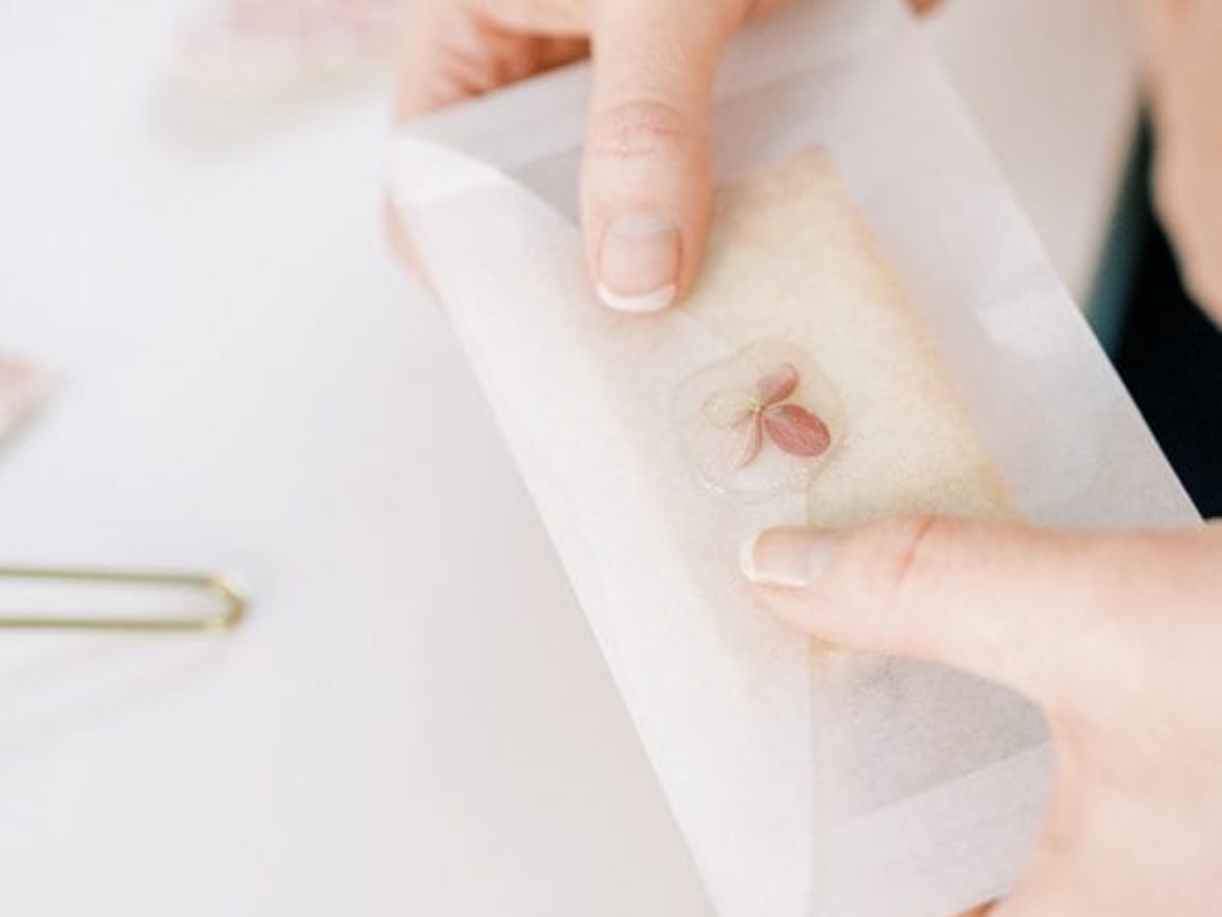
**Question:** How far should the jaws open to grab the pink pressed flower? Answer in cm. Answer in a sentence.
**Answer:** The span of the pink pressed flower from edge to edge is 1.7 centimetres.

